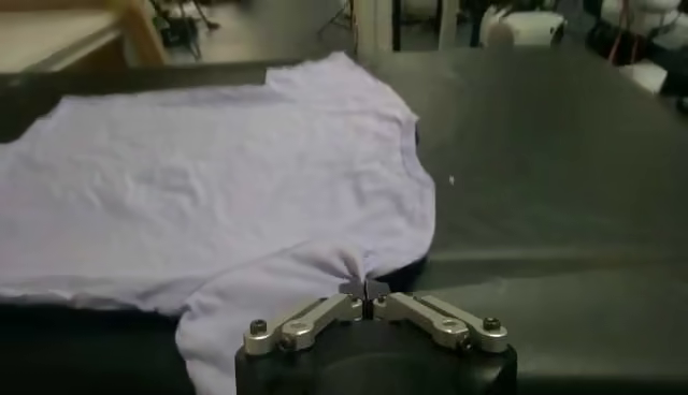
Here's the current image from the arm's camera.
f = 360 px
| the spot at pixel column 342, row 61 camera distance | 633mm. |
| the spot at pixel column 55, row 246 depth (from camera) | 339mm. |
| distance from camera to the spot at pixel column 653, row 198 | 336mm. |
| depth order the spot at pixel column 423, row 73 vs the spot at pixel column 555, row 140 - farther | The spot at pixel column 423, row 73. |
